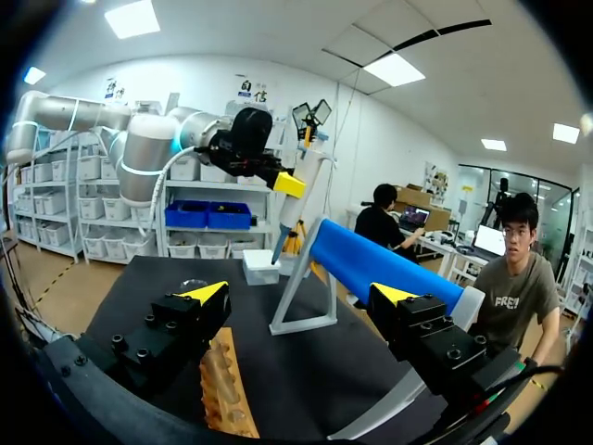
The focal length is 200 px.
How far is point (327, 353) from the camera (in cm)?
32.9
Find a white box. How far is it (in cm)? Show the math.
Location: (260, 271)
Edges: (243, 267), (280, 267)
Apparent span = 280 - 243 = 37 px
Physical span ≈ 11.2 cm
Depth = focal length × physical span / apparent span = 200 × 11.2 / 37 = 60.5 cm
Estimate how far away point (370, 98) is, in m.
2.63
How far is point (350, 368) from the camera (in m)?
0.29
